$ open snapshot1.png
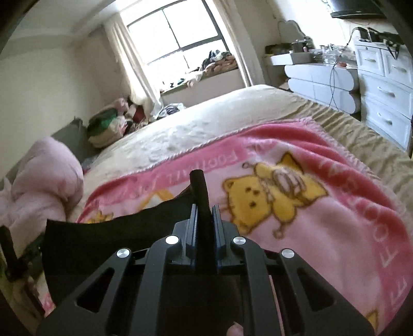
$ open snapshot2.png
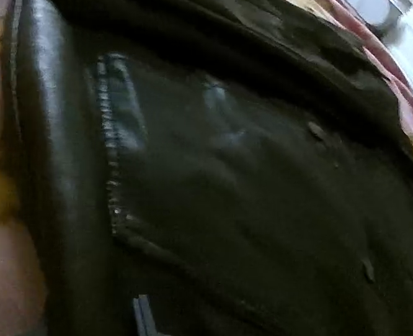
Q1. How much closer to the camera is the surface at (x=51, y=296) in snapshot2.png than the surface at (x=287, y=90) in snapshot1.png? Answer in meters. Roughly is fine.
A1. 1.67 m

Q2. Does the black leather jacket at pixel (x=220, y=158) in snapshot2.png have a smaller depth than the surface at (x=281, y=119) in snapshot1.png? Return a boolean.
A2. true

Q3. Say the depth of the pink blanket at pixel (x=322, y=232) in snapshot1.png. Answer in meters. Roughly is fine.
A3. approximately 0.18 m

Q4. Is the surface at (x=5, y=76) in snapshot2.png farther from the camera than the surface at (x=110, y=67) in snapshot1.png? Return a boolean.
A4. false

